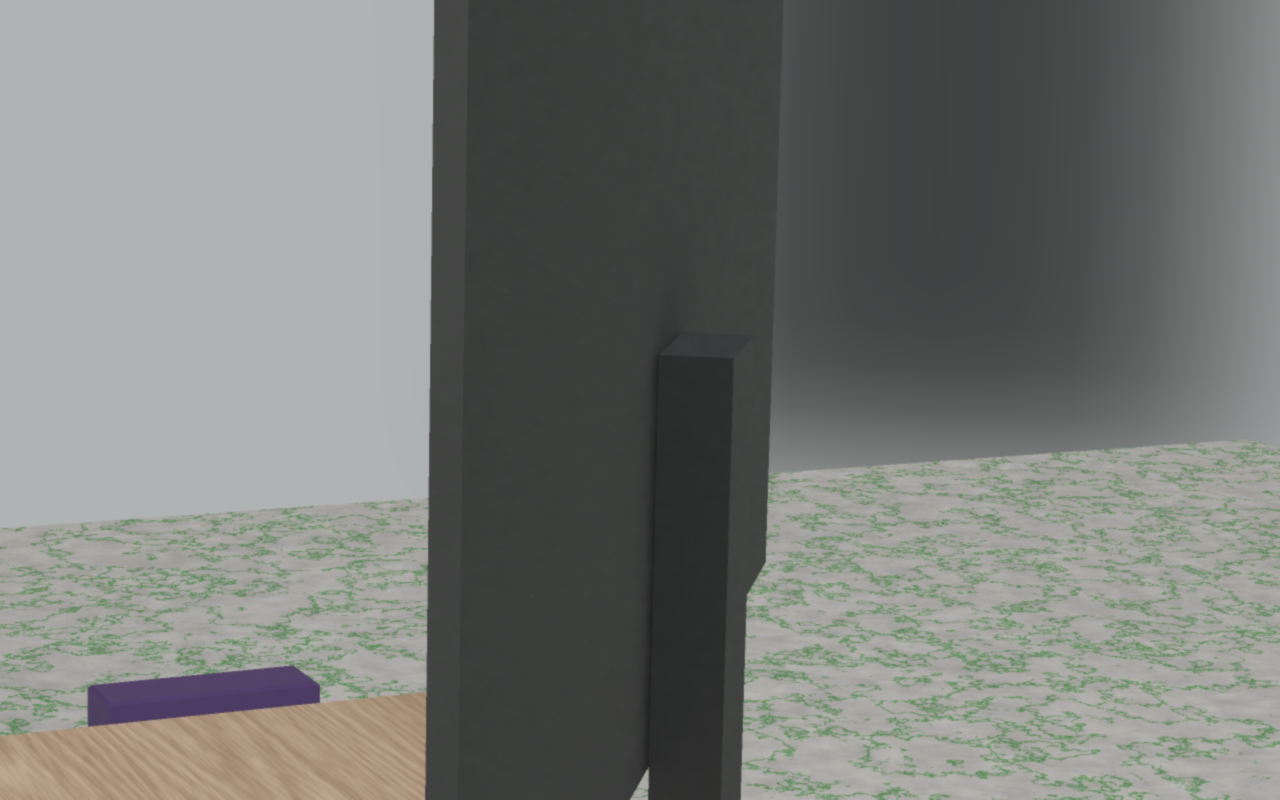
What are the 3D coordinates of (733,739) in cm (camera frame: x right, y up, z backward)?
(3.3, -11.8, -98.8)

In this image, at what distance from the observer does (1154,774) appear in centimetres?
412.9

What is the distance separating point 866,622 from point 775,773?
0.939m

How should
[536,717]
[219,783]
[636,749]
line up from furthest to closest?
[219,783] > [636,749] > [536,717]

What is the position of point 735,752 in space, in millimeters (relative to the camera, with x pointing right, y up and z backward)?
(33, -124, -995)

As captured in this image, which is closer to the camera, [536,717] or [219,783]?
[536,717]

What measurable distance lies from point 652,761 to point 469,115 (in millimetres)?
366

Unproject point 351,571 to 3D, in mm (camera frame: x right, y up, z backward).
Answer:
(-538, -320, -5292)

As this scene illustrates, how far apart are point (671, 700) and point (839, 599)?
4.226 m

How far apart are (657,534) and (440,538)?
288mm

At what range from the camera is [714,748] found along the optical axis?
959 millimetres

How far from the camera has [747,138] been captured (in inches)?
45.36

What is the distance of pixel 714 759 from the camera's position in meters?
0.960

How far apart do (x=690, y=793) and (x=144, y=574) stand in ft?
14.335

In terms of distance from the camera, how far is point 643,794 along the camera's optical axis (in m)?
3.977

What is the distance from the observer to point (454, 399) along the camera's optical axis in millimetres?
662

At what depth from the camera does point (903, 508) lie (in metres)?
5.989

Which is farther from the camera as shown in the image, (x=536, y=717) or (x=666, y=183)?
(x=666, y=183)

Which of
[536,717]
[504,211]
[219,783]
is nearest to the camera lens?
[504,211]

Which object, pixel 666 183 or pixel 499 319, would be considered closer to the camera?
pixel 499 319

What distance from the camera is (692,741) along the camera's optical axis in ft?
3.150

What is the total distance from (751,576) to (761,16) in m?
0.245

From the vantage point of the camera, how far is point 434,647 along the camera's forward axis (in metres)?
0.672
